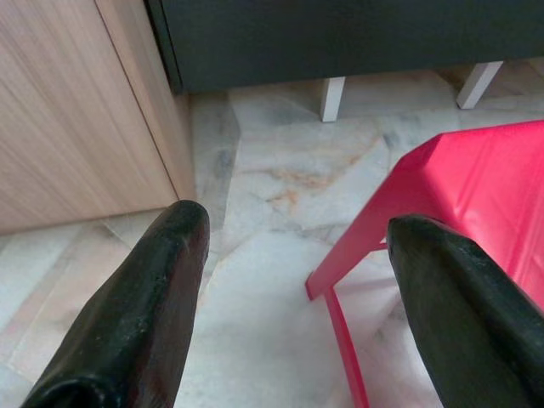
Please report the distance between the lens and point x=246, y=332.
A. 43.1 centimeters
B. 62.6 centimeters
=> B.
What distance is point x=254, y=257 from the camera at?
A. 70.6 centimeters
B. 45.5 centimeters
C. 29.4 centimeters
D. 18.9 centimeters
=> A.
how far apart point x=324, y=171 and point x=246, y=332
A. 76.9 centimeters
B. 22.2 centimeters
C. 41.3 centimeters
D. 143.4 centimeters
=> C.
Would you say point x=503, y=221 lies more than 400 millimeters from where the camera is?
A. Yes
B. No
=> B.
